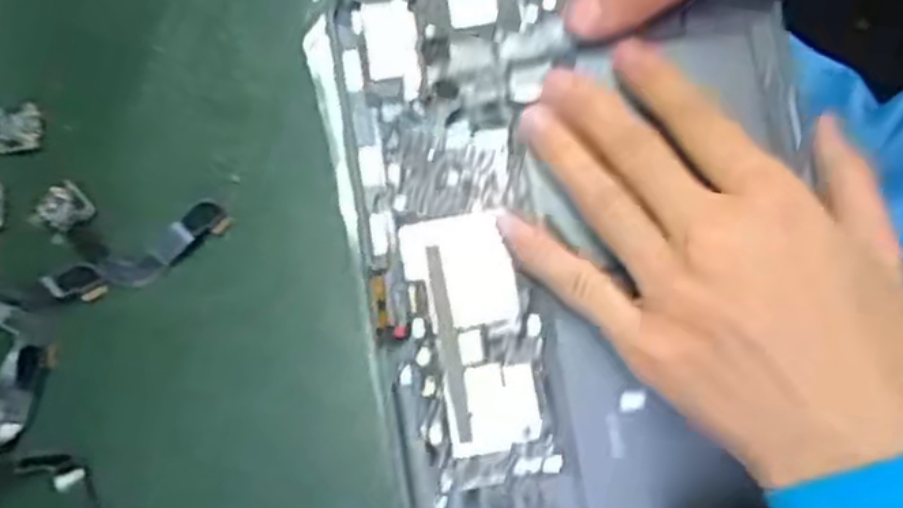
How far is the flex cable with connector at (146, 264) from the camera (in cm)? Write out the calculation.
Opposite edges: (30, 286), (230, 224)
Actual size ≈ 8.7 cm
Apparent size = √((230 - 30)² + (286 - 224)²) = 209 px
Focal length ≈ 970 px
Depth = focal length × actual size / apparent size = 970 × 8.7 / 209 = 40.4 cm
